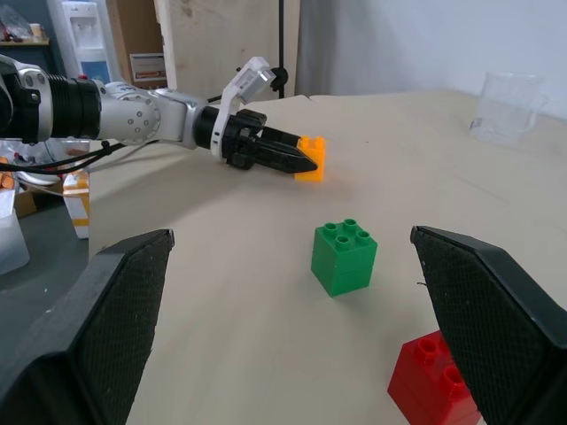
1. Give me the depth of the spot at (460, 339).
7.8 centimeters
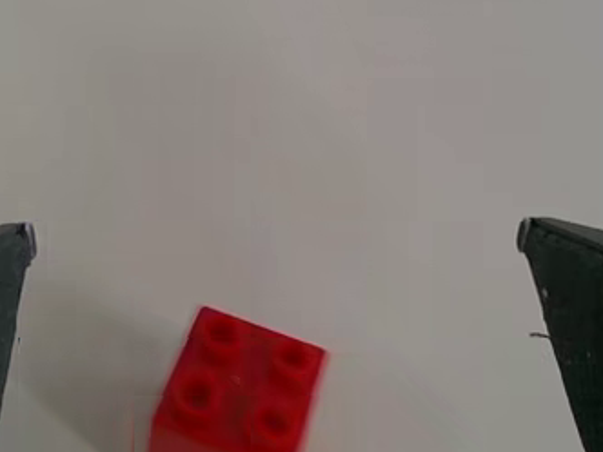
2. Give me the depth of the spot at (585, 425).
9.0 centimeters
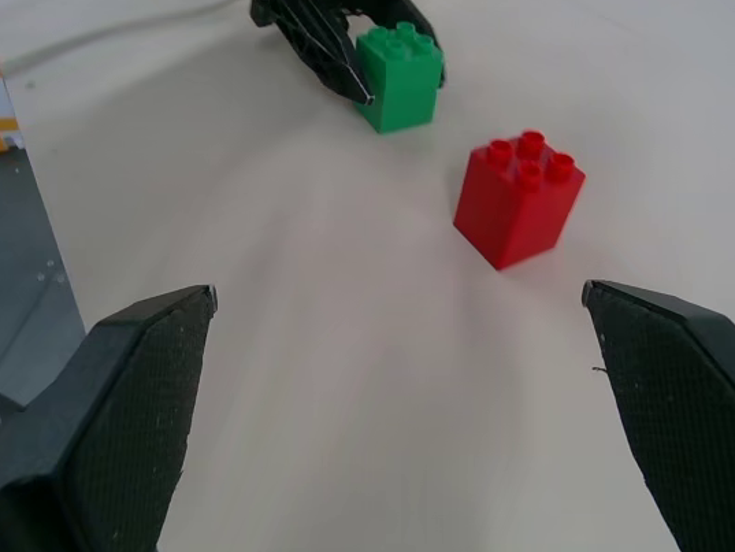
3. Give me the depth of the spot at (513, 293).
21.3 centimeters
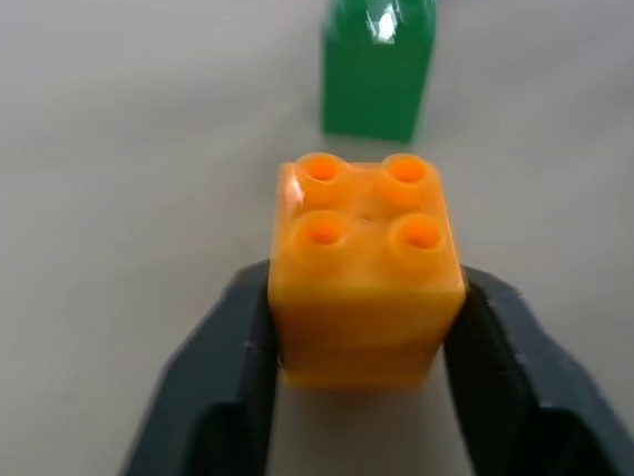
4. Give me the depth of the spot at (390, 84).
14.2 centimeters
